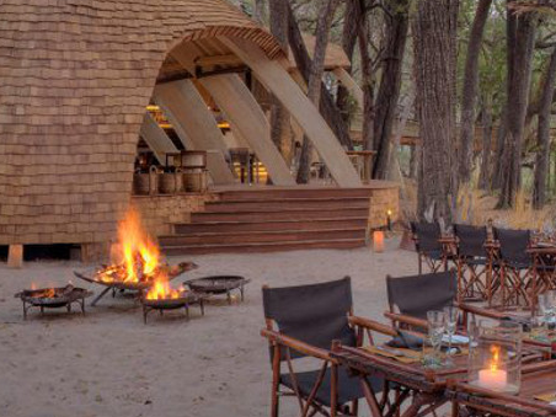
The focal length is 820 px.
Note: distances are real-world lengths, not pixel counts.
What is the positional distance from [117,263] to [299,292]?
552cm

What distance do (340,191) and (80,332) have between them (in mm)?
7688

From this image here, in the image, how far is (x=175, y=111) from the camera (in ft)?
57.9

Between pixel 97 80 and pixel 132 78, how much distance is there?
20.6 inches

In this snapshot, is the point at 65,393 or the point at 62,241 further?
the point at 62,241

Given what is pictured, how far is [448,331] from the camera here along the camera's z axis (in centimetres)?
385

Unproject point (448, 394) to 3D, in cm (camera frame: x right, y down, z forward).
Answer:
(71, 77, 351)

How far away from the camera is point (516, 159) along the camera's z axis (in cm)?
1852

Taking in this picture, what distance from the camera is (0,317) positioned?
27.8ft

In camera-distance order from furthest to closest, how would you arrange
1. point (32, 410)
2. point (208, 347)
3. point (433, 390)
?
point (208, 347) > point (32, 410) > point (433, 390)

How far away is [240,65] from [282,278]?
7.13 m

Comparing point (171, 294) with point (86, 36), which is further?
point (86, 36)

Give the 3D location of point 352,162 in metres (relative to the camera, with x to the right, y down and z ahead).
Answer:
(1.53, -0.95, 17.00)

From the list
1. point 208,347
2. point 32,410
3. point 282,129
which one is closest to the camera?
point 32,410

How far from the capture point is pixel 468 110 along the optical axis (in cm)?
1828

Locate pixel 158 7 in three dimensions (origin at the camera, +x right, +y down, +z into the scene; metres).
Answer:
(-1.95, -3.26, 13.17)

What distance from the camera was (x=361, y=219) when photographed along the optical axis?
1478cm

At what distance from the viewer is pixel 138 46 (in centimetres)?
1252

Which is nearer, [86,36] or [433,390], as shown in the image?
[433,390]

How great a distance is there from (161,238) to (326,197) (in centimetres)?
318

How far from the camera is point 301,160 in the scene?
18449mm

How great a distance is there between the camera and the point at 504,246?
29.3 feet

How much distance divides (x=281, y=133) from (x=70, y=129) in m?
7.94
